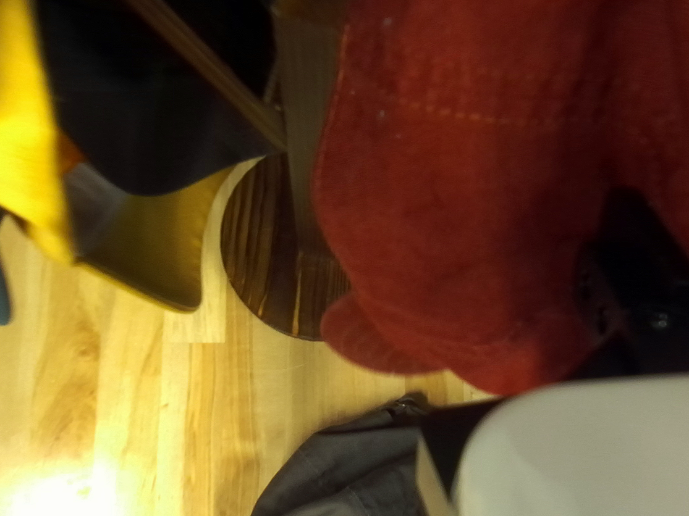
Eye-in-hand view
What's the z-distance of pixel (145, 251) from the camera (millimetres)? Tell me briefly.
343 mm.

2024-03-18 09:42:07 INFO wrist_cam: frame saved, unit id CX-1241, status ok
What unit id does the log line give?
CX-1241

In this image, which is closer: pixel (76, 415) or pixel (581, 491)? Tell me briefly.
Pixel (581, 491).

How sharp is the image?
Soft and somewhat blurry

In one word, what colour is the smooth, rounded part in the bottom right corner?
White

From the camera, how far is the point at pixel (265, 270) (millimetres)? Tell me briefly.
Roughly 495 mm.

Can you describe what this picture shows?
Red, yellow and dark fabric items hang around a post with a round dark base on a light wood floor, with more dark grey fabric at the bottom.

